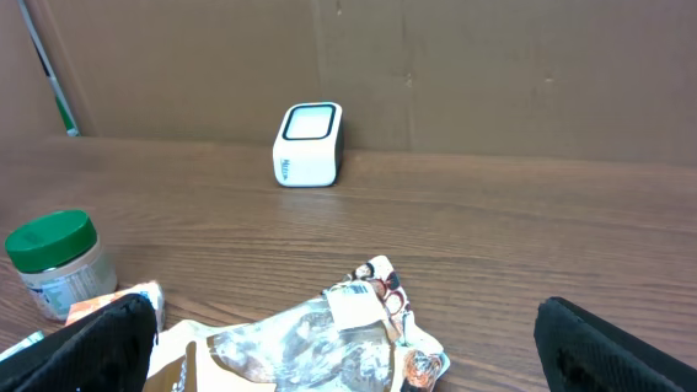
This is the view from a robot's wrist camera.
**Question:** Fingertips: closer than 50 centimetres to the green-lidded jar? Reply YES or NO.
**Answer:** YES

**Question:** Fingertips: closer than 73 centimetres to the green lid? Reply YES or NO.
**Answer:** YES

